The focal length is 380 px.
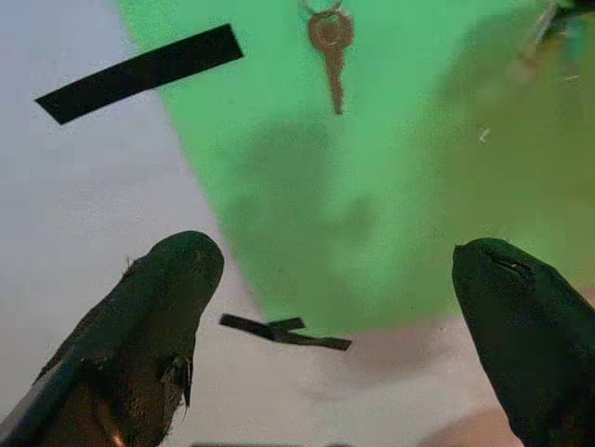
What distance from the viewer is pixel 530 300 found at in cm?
7.1

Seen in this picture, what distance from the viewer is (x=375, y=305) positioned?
318 millimetres

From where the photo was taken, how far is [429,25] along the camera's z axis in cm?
20.5

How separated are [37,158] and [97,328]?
217 mm

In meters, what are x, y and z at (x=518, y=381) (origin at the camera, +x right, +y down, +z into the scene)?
(0.042, 0.030, 0.072)

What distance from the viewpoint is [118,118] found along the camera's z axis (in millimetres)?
221

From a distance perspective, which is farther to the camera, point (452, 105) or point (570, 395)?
point (452, 105)

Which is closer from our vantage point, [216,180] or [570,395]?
[570,395]

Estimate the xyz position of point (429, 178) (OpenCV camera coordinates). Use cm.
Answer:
(8.7, -3.0, 25.6)

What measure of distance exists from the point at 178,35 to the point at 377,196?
0.156 metres

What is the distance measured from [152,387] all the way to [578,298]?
3.11 inches

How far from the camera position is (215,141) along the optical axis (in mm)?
232

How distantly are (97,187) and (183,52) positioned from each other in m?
0.105

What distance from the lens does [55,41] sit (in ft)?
0.643

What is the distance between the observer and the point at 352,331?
13.18 inches

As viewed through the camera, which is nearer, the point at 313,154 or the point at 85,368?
the point at 85,368

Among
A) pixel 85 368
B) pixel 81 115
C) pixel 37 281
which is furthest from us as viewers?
pixel 37 281

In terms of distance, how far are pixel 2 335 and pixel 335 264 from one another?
0.274 metres

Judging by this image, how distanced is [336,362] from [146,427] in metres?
0.311

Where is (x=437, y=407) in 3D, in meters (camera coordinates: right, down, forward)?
(0.148, 0.199, 0.407)

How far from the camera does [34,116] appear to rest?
0.709 ft

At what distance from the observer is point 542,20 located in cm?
20.5

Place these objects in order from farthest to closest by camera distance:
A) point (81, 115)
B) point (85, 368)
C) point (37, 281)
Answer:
point (37, 281)
point (81, 115)
point (85, 368)
